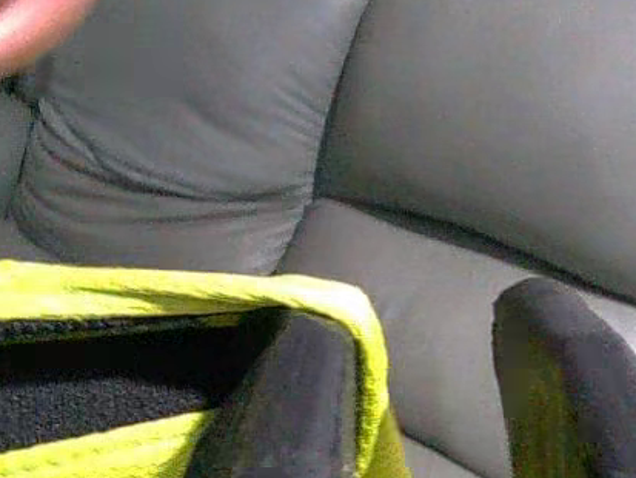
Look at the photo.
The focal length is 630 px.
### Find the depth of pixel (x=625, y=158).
~25.0 in

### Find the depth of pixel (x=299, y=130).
~33.9 in

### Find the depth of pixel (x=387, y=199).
~31.9 in

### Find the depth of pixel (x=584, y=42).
~26.1 in

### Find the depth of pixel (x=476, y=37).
~28.6 in

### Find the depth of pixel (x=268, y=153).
~34.0 in

